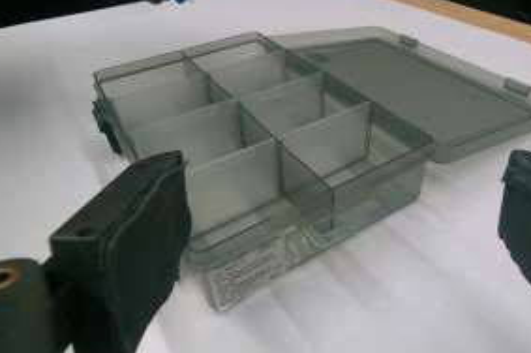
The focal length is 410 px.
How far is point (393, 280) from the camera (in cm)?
18.9
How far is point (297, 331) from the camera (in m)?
0.170
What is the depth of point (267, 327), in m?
0.172
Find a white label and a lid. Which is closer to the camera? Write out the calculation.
White label: pixel (256, 265), depth ≈ 17.4 cm
Lid: pixel (475, 107), depth ≈ 30.0 cm
Compare the depths: 17.4 < 30.0
Closer: white label
